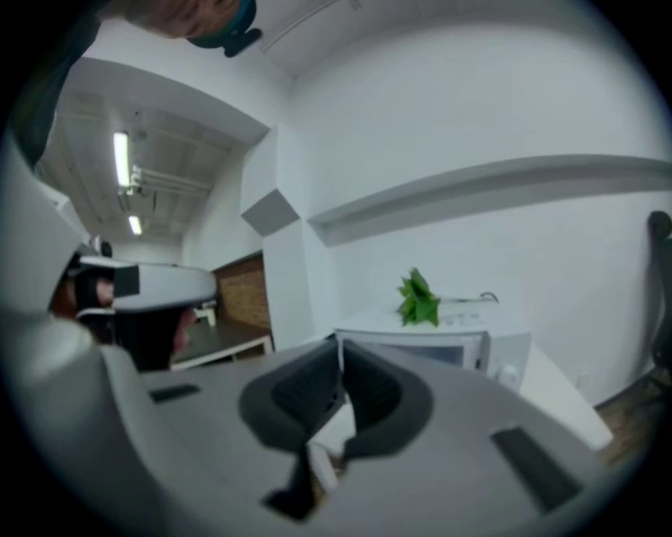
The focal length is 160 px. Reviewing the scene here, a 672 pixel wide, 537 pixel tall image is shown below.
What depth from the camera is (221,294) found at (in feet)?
6.858

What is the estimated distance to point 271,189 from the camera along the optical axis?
2.444 ft

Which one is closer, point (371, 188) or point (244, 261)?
point (371, 188)

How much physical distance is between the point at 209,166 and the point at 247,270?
2.447m

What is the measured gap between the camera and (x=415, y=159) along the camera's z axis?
0.544m

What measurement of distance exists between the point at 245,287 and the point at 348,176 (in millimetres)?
1583

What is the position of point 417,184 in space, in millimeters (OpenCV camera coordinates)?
(331, -339, 583)

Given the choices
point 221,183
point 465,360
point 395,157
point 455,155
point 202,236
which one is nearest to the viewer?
point 465,360

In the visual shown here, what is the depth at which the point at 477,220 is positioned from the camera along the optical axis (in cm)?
55.0

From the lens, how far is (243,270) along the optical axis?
1.647m

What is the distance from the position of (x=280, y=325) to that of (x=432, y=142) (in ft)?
4.132

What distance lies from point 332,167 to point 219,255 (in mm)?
1818

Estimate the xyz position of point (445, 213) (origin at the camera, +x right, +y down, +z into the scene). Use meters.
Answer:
(0.492, -0.235, 0.627)

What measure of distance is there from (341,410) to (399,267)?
630 millimetres

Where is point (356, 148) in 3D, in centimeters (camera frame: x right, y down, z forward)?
(9.0, -58.5, 68.8)

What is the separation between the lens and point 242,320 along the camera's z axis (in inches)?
66.31

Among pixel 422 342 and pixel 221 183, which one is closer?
pixel 422 342

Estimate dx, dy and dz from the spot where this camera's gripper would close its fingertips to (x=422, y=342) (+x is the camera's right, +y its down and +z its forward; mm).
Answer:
(178, 106, 174)

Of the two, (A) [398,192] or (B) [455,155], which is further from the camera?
(A) [398,192]

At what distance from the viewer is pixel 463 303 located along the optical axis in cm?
37.1

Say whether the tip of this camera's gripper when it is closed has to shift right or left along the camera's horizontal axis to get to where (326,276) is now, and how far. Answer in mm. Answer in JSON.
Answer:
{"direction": "left", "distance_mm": 67}

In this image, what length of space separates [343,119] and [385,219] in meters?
0.653

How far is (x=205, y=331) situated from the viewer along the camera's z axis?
50.44 inches

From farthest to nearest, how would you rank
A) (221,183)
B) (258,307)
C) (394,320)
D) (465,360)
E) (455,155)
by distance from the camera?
(221,183)
(258,307)
(455,155)
(394,320)
(465,360)

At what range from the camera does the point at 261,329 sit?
134.8 centimetres

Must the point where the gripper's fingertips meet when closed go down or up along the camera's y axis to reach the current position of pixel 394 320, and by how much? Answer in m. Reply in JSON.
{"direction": "down", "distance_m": 0.092}

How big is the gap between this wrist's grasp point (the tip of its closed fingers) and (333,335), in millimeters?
308
